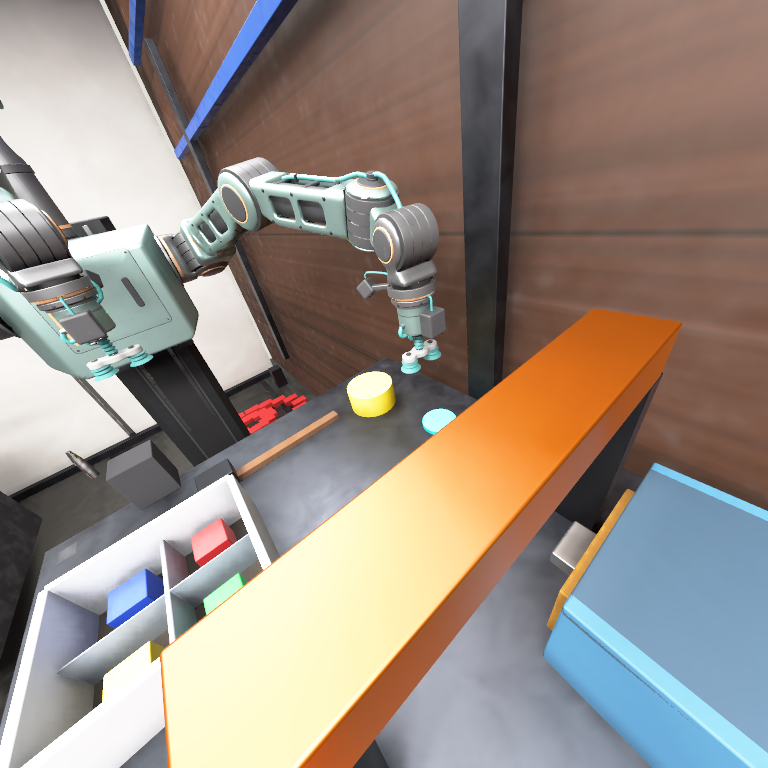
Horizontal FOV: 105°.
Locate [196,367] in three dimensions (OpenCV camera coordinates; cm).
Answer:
(-63.1, -5.6, 99.0)

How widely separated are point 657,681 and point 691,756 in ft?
0.188

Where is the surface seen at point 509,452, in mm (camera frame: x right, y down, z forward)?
(65, 35, 152)

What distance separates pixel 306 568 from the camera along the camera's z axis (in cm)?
12.4

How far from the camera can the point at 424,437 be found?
550mm

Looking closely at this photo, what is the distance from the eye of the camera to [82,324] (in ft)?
1.255

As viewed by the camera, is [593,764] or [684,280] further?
[684,280]

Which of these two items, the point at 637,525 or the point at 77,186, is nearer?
the point at 637,525

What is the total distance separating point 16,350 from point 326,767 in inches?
101.83

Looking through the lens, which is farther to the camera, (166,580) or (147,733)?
(166,580)

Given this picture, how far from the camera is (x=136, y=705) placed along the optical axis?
10.34 inches

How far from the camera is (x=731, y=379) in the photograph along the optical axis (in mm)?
339

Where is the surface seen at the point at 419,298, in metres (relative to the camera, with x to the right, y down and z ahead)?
(0.048, -0.116, 0.399)

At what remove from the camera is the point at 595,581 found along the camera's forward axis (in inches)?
8.79

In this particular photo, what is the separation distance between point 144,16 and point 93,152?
30.55 inches

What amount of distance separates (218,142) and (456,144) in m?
1.213

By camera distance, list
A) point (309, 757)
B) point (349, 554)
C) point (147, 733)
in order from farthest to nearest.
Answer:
point (147, 733), point (349, 554), point (309, 757)

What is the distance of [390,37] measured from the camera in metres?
0.451

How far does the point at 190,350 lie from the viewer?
964 mm

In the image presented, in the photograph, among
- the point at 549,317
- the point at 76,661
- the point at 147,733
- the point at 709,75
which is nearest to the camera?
the point at 709,75

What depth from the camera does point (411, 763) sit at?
0.823 ft

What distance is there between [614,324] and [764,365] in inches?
9.48

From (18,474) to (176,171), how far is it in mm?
2120
